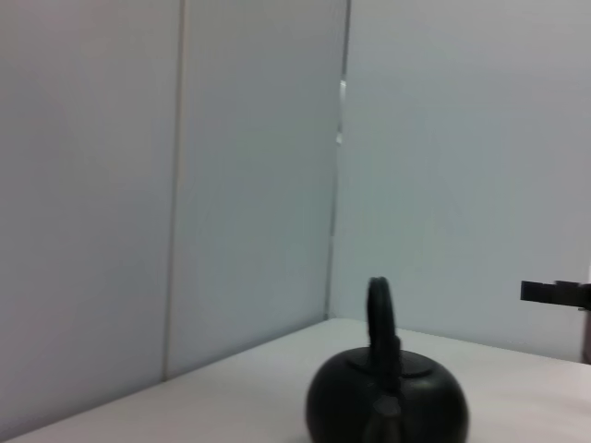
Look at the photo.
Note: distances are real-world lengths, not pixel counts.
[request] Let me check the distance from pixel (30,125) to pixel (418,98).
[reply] About 0.623 meters.
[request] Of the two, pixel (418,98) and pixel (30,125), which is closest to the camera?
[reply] Pixel (30,125).
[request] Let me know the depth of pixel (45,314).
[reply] About 0.510 meters.
